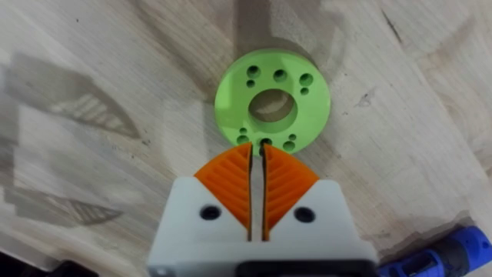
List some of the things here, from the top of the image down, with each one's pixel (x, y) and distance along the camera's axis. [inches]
green round disc: [256, 71], 7.9 in
blue tool: [467, 249], 11.3 in

